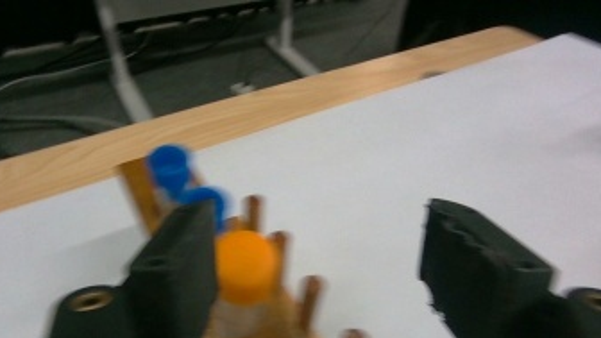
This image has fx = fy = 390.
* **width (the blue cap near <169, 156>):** 1.4 cm.
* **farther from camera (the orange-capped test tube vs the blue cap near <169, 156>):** The blue cap.
